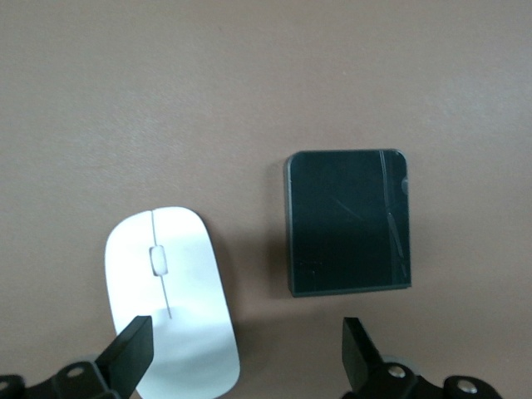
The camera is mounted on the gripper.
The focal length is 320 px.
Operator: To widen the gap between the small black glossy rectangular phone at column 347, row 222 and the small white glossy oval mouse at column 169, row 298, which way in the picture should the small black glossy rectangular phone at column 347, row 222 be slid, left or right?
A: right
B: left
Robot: A
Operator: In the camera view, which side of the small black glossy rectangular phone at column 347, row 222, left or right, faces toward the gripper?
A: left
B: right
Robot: A
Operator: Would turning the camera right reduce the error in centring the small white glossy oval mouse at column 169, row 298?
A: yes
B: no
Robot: B
